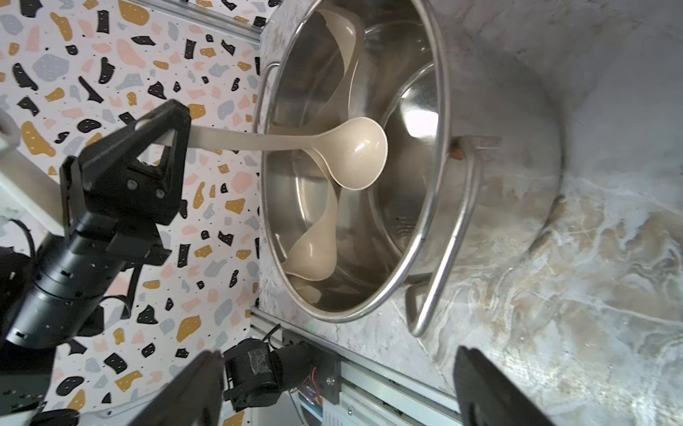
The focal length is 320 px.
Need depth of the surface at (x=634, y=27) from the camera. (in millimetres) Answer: 222 millimetres
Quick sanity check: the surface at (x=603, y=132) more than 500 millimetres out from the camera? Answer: no
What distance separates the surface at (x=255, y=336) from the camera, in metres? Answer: 0.823 metres
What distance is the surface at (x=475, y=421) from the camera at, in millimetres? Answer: 88 millimetres
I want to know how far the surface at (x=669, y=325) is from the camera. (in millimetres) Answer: 217 millimetres
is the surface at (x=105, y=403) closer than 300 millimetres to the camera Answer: no
